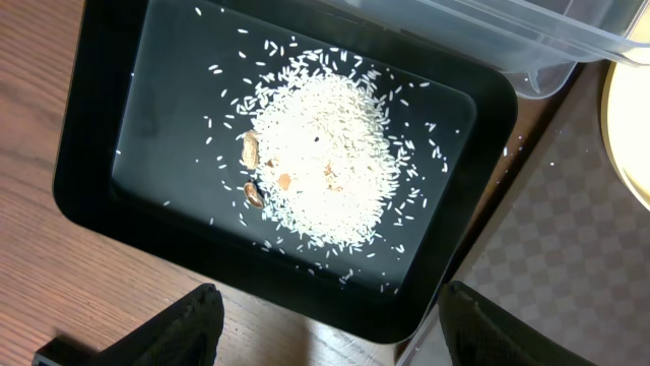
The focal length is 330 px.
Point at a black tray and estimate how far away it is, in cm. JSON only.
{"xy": [114, 187], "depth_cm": 26.8}
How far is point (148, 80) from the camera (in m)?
0.25
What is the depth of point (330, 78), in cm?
23.2
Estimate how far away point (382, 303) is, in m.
0.26
